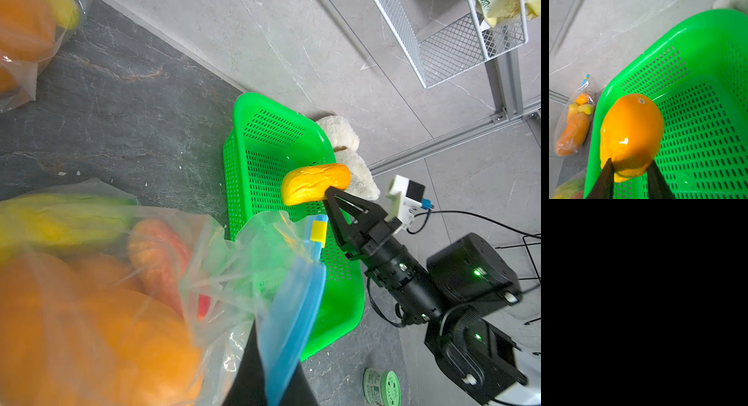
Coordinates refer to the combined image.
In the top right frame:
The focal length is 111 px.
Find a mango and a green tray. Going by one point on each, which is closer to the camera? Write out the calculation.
Mango: at (630, 131), depth ≈ 8.1 cm
Green tray: at (720, 69), depth ≈ 17.3 cm
Compare the depths: 8.1 < 17.3
Answer: mango
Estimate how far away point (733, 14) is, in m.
0.120
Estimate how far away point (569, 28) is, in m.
0.296
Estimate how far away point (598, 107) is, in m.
0.247
